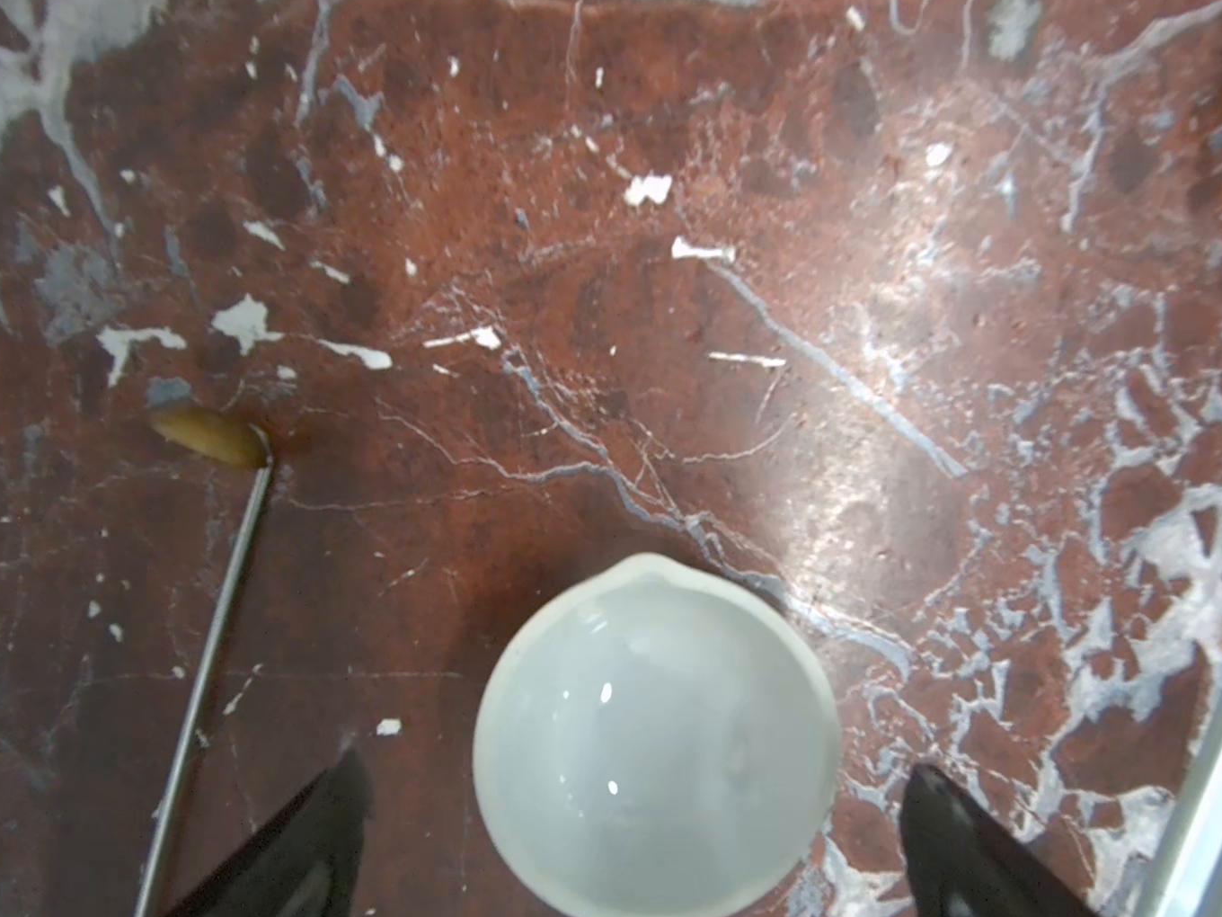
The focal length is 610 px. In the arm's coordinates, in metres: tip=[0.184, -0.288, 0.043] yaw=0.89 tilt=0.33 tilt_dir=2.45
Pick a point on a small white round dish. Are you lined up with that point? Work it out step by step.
Small white round dish: pixel (656, 729)
Spot straight below the gripper: (625, 718)
Error right in the picture ≈ 0.006 m
Error up in the picture ≈ -0.003 m
Picture right, in the arm's axes = (cos(yaw), sin(yaw)) = (cos(0.89), sin(0.89)) = (0.629, 0.777)
Picture up, in the arm's axes = (-sin(yaw), cos(yaw)) = (-0.777, 0.629)
Move = error right × picture right + error up × picture up = 0.006 × (0.629, 0.777) + (-0.003) × (-0.777, 0.629) = (0.006, 0.003) m
New position = tip + move = (0.184, -0.288) + (0.006, 0.003) = (0.190, -0.285) m
Length of the move = √(0.006² + 0.003²) = 0.007 m
Lined up (within 0.02 m)? 0.007 < 0.02, so yes
